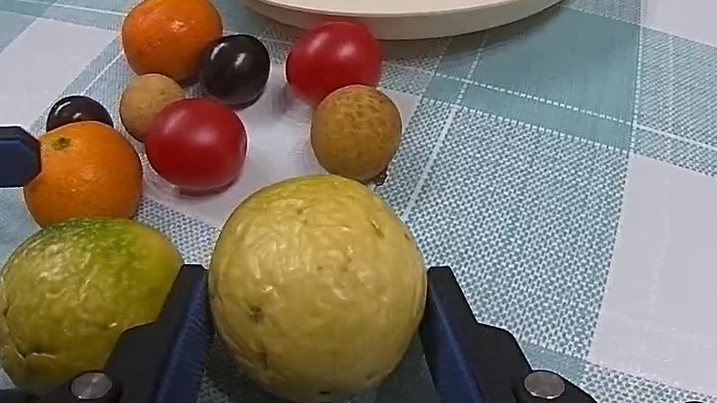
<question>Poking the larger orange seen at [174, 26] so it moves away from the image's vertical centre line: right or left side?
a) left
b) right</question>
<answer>b</answer>
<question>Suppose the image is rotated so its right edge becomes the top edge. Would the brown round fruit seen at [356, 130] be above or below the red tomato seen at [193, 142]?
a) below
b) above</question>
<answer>b</answer>
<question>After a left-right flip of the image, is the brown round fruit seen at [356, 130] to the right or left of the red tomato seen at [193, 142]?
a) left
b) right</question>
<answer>a</answer>
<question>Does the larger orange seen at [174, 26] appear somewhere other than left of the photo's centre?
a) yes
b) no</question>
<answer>b</answer>
